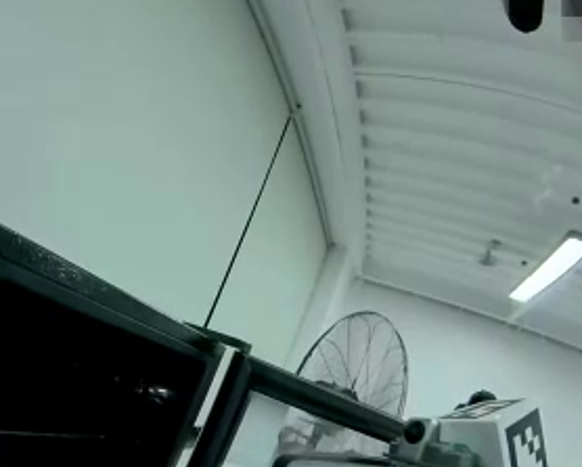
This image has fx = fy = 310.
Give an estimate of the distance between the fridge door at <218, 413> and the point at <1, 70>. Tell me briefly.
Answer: Roughly 32.1 in in a straight line.
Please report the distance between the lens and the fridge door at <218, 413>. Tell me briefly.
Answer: 13.4 in, roughly.
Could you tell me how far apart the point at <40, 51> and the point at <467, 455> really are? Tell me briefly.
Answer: 38.4 in or so.
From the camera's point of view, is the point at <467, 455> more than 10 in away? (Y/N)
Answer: N
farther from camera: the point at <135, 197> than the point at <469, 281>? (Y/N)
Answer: N
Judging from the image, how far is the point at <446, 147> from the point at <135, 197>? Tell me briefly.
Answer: About 82.0 in.
